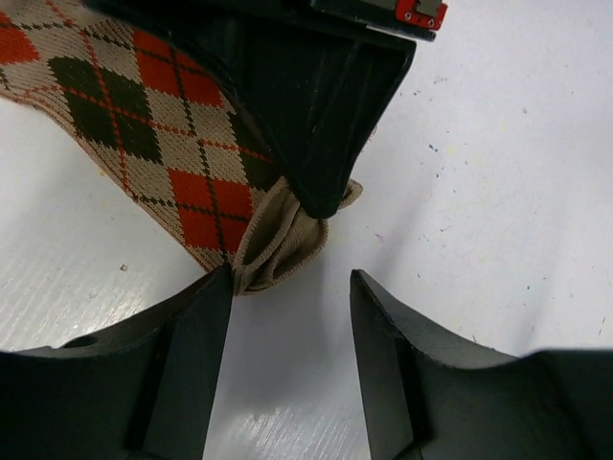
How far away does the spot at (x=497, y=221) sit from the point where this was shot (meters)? 0.216 meters
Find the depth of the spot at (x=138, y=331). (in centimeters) 8.3 centimeters
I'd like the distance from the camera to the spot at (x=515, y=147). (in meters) 0.228 meters
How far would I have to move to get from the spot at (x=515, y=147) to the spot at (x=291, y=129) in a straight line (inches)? 6.4 inches
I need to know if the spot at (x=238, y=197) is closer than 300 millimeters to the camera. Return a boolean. true
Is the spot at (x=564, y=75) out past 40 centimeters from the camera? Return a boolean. false
